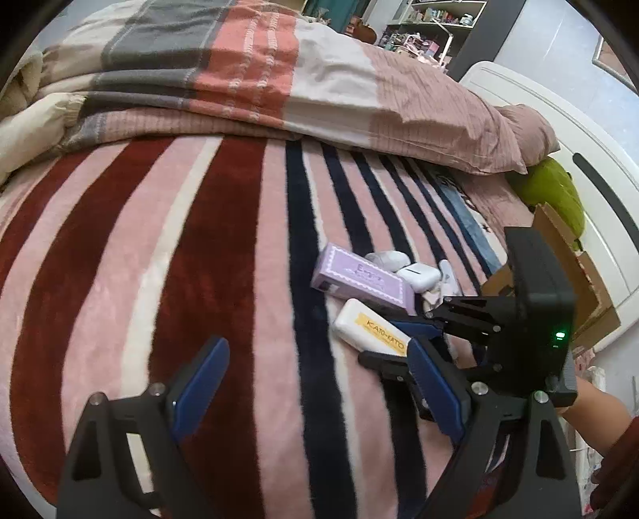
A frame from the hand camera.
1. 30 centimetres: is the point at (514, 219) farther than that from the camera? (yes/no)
Yes.
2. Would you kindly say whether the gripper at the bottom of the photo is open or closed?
The gripper at the bottom is open.
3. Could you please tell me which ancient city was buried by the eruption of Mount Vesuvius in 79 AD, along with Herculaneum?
Pompeii
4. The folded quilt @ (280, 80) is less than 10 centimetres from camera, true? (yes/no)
No.
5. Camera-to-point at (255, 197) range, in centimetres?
26.7
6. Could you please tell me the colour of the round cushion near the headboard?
Green
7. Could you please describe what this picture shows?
A bed with a striped cover and a bunched-up quilt has several small items lying on it, including a purple box, while black grippers with blue pads reach in and a person's arm is partly visible at the right.
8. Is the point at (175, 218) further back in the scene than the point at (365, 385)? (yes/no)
Yes.
